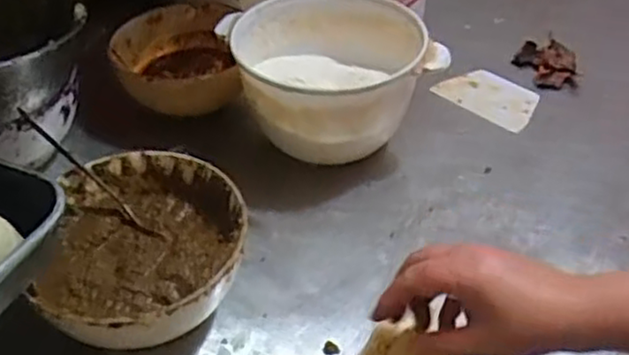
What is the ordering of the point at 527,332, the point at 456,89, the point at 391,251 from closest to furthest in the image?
1. the point at 527,332
2. the point at 391,251
3. the point at 456,89

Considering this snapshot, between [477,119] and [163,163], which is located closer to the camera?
[163,163]

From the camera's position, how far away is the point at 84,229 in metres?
0.586

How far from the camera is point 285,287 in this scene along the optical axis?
23.69 inches

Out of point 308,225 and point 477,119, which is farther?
point 477,119

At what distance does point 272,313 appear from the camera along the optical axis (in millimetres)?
583

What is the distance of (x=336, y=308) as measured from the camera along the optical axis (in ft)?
1.939

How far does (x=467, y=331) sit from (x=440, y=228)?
8.36 inches

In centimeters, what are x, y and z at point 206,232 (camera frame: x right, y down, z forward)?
(-8.9, 4.5, 58.0)

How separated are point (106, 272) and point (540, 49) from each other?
595 mm

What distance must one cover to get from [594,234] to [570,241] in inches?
0.99

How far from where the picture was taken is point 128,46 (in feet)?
2.631

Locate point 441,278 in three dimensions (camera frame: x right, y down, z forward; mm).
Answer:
(82, 65, 456)

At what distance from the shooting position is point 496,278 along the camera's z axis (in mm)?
448

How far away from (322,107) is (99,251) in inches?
8.87

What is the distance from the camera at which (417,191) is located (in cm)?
68.2

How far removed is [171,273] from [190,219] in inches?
2.47

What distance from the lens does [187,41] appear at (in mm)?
840

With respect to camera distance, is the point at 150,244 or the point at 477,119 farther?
the point at 477,119

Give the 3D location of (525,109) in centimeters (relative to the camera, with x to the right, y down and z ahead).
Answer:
(23.5, -7.5, 79.7)

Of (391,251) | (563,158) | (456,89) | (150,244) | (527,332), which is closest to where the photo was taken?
(527,332)

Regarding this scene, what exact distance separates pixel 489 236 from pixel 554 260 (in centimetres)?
6.0

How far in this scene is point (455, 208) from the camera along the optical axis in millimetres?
672
